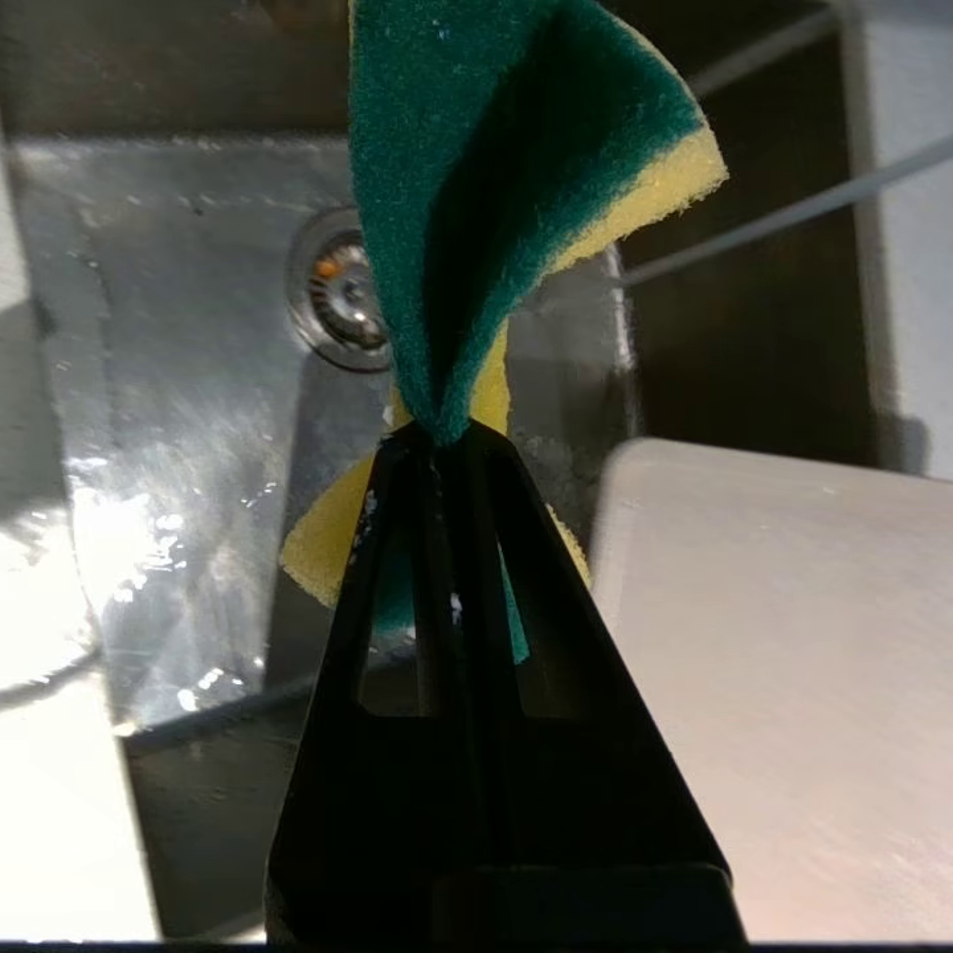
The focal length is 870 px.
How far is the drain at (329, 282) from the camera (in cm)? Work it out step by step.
Actual span ≈ 10.8 cm
Edge pixels: (314, 218), (349, 368)
Apparent span = sqrt((349 - 314)^2 + (368 - 218)^2) = 154 px
Distance from the camera = focal length * actual span / apparent span = 870 * 10.8 / 154 = 61.0 cm
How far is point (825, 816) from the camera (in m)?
0.303
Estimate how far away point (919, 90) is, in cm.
58.9
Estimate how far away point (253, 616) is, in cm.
58.4
